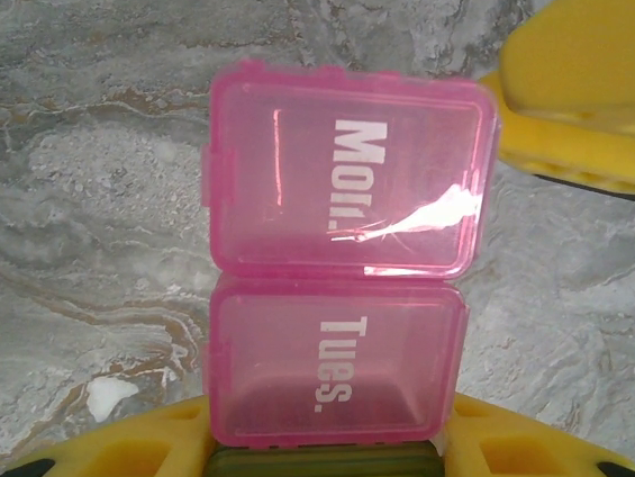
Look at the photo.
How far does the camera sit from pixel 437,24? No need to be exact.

34 centimetres

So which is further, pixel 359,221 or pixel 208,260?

pixel 208,260

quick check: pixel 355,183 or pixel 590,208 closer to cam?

pixel 355,183

